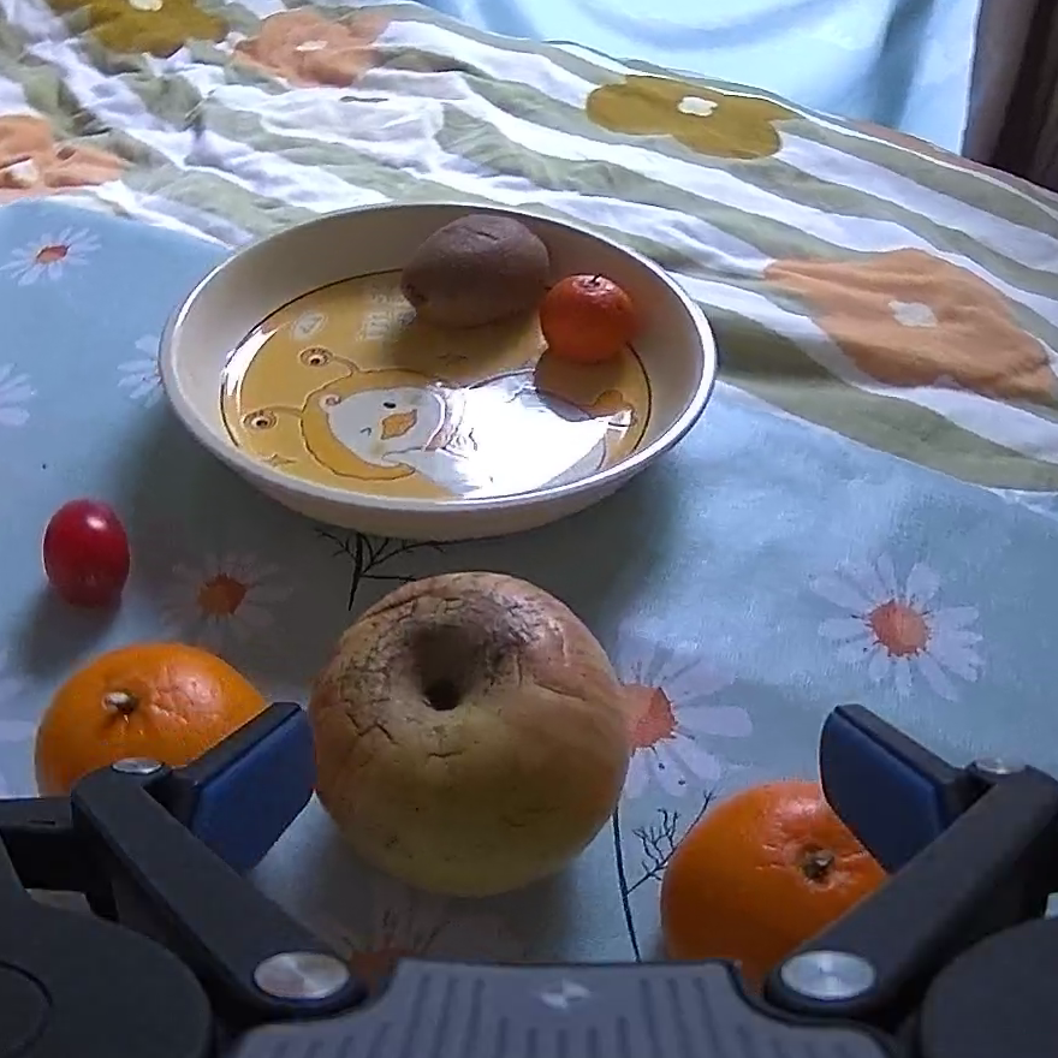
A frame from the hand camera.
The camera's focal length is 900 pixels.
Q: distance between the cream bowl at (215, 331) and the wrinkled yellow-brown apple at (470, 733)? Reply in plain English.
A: They're about 22.2 cm apart.
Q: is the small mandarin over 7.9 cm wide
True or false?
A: False
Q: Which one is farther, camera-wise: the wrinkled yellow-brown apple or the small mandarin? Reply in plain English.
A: The more distant is the small mandarin.
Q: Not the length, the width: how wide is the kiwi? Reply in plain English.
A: About 6.2 cm, judging by the image.
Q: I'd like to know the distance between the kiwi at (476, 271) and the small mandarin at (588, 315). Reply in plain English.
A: Close to 4.7 cm.
